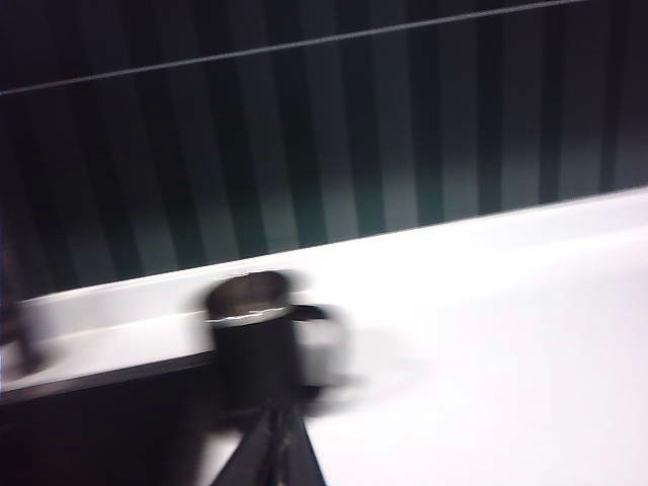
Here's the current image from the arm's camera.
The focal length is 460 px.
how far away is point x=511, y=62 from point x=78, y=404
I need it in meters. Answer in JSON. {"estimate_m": 0.594}
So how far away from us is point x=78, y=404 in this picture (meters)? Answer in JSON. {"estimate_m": 0.450}
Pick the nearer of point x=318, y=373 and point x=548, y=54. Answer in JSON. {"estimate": "point x=318, y=373"}
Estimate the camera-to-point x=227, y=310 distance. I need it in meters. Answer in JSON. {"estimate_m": 0.354}
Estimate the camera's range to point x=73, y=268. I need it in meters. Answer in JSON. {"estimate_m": 0.575}
